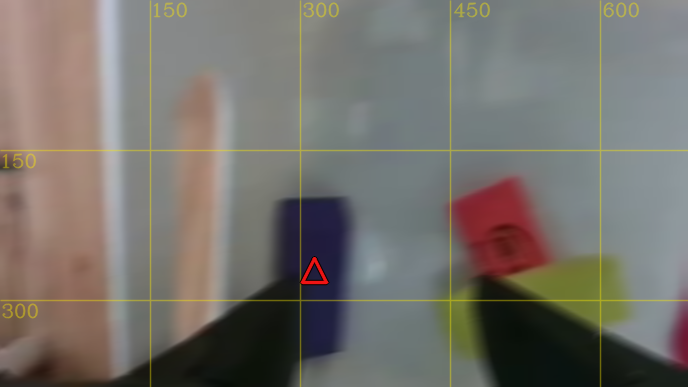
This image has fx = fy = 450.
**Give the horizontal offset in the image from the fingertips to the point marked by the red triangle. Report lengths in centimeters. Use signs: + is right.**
-2.3

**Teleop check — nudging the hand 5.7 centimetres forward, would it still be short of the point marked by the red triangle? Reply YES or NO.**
NO

